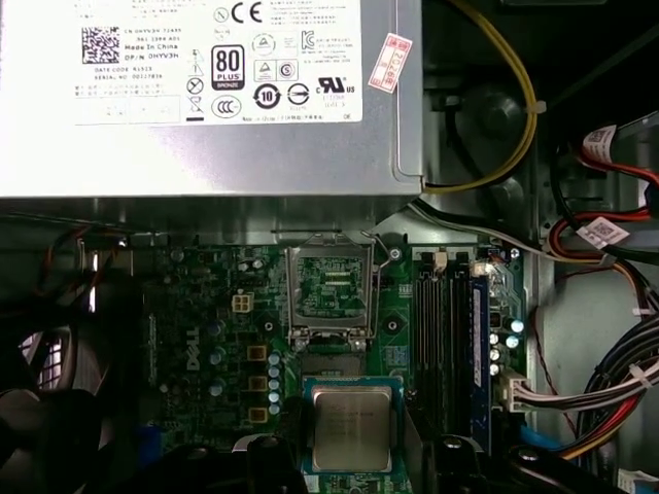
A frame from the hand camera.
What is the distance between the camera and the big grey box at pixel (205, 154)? That's 107mm.
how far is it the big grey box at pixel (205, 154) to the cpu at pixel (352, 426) Estimated: 109mm.
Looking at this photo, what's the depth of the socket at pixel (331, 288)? 246mm.
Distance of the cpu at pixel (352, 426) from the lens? 151mm from the camera.
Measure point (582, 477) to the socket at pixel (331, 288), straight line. I get 167mm.
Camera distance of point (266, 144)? Around 107mm.
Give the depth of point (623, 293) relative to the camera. Maybe 259mm.
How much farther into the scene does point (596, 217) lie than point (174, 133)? Point (596, 217) is farther by 74mm.
